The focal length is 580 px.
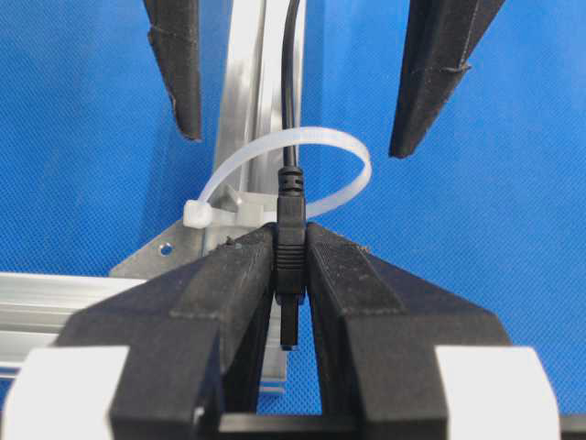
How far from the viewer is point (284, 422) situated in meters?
0.070

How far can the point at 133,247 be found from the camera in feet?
0.704

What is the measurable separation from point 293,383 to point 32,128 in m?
0.145

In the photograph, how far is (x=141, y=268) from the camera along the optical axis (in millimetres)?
186

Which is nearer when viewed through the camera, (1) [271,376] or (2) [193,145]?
(1) [271,376]

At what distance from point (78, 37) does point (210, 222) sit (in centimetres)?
13.0

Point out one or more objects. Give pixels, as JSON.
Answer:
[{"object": "black wire", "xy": [291, 74]}]

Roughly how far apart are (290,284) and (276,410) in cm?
6.3

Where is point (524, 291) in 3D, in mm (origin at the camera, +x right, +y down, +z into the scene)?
(89, 28, 214)

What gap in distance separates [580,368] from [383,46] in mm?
154

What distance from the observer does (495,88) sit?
0.835 feet

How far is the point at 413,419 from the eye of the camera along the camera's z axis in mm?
60

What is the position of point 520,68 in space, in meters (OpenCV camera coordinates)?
(0.106, -0.066, 0.260)

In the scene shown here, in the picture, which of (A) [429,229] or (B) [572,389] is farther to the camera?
(A) [429,229]

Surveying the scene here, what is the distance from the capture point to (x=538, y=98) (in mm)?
253

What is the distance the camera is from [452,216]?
22.6 cm

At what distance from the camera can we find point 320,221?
222mm

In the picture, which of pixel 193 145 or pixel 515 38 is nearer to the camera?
pixel 193 145
